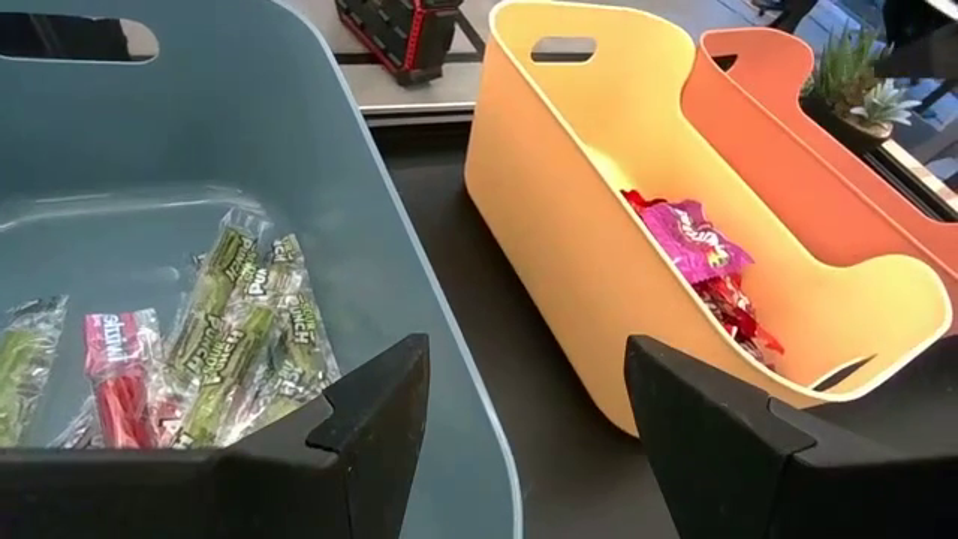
Input: Moving forward 10 cm along where it's aimed, does the hand stay short of the blue bin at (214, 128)?
A. Yes
B. No
Output: A. Yes
Input: How far does the blue bin sit to either side of the jaws?
A. right: 15.1 cm
B. left: 15.1 cm
Output: B. left: 15.1 cm
Input: Give the up/down error between the gripper's forward axis and the blue bin, measured in the wrist camera view.
A. down: 4.2 cm
B. up: 4.2 cm
Output: B. up: 4.2 cm
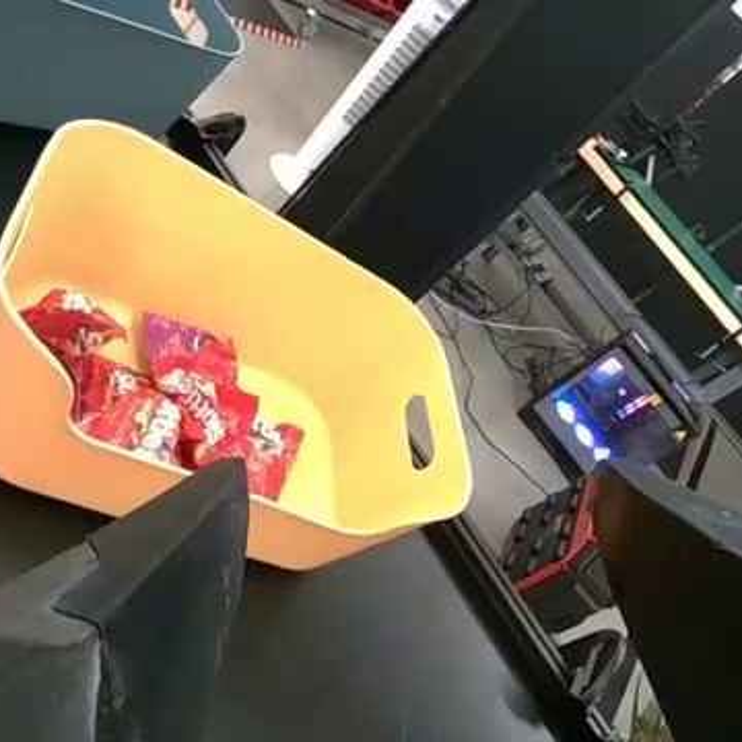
Input: Moving forward 20 cm along where it's aimed, does the hand stay short of the yellow plastic bin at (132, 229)?
A. Yes
B. No
Output: A. Yes
Input: How far does the yellow plastic bin sit to either side of the jaws?
A. right: 15.1 cm
B. left: 15.1 cm
Output: B. left: 15.1 cm
